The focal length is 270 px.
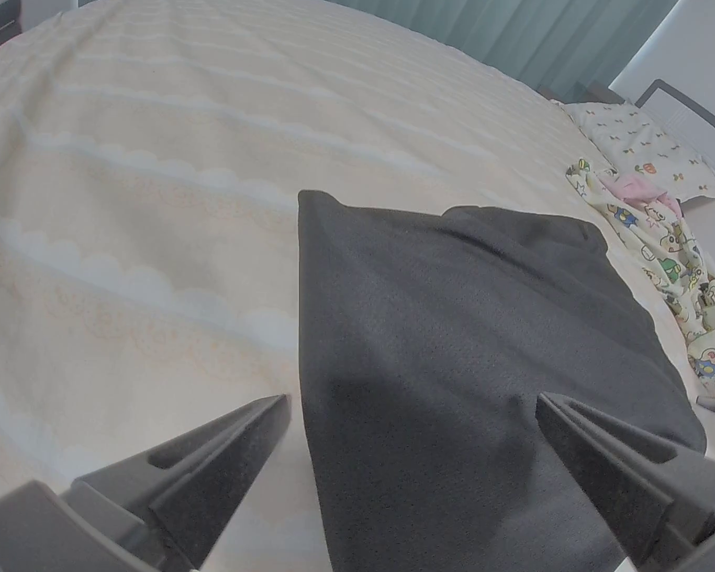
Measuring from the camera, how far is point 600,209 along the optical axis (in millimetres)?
302

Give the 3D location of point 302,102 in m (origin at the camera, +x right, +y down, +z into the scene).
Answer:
(-0.055, -0.161, 0.214)

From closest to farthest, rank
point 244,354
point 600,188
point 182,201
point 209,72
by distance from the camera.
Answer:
point 244,354 → point 182,201 → point 209,72 → point 600,188

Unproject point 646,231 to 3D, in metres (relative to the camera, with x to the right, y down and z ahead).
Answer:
(0.421, -0.077, 0.253)

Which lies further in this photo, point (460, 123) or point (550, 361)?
point (460, 123)

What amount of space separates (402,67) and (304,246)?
1.426 ft

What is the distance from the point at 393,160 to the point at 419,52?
22.28 inches

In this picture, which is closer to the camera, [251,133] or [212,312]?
[212,312]

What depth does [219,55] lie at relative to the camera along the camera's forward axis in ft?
0.765

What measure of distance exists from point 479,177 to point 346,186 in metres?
0.140

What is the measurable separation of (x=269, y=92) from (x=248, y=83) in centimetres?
2.7

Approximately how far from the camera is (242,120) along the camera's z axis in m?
0.180

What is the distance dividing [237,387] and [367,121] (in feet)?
0.761

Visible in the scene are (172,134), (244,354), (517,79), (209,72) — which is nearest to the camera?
(244,354)

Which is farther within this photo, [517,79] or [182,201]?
[517,79]

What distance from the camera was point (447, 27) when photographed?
91.1 centimetres

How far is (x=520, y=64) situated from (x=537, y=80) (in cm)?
15.4

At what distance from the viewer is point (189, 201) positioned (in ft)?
0.438

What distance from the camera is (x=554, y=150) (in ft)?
1.297

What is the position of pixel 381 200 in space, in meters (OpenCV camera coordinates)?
(0.015, -0.055, 0.171)

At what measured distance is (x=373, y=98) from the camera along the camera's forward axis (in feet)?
0.846

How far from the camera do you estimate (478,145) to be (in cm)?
26.9

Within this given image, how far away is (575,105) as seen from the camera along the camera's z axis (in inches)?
30.24
